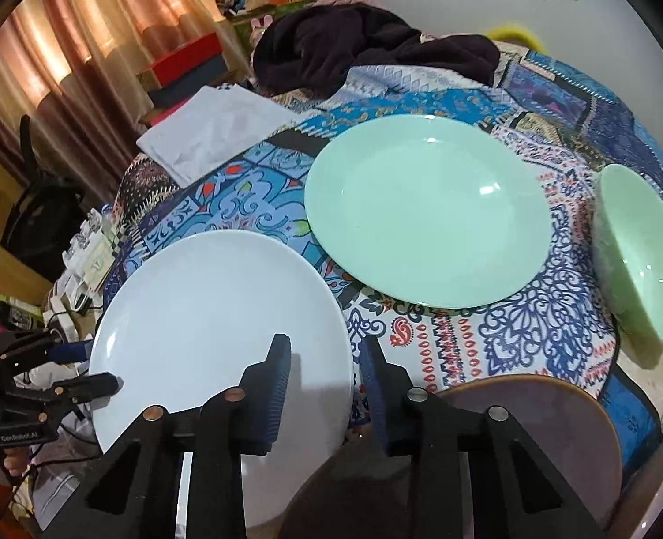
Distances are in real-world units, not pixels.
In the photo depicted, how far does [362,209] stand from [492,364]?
0.130 metres

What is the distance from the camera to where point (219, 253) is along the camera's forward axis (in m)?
0.177

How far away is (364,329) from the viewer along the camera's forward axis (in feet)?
0.488

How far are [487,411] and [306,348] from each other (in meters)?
0.096

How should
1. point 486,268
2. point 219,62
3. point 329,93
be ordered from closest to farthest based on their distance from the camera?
point 486,268 → point 329,93 → point 219,62

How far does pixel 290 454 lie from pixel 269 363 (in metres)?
0.057

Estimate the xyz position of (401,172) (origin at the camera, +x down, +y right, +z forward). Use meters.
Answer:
(-0.077, 0.056, 0.202)

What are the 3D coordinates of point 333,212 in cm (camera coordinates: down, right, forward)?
(-3.8, 0.2, 18.3)

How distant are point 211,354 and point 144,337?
0.063 meters

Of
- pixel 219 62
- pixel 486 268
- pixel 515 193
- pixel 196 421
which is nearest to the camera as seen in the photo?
pixel 196 421

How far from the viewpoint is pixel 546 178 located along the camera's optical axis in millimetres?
164

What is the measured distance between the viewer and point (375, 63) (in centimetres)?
44.9

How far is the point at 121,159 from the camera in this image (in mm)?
1138

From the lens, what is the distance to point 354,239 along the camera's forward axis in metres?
0.172

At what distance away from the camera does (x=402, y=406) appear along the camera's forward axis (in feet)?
0.242

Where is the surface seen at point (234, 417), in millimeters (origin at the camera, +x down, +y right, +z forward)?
(42, -27, 66)

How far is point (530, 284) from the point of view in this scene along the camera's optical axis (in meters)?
0.133

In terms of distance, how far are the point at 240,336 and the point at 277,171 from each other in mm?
144

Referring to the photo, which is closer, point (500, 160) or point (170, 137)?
point (500, 160)

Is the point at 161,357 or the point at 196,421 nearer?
the point at 196,421

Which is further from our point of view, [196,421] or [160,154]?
[160,154]

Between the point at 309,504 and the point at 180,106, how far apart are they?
2.808ft

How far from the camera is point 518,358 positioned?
0.112 meters
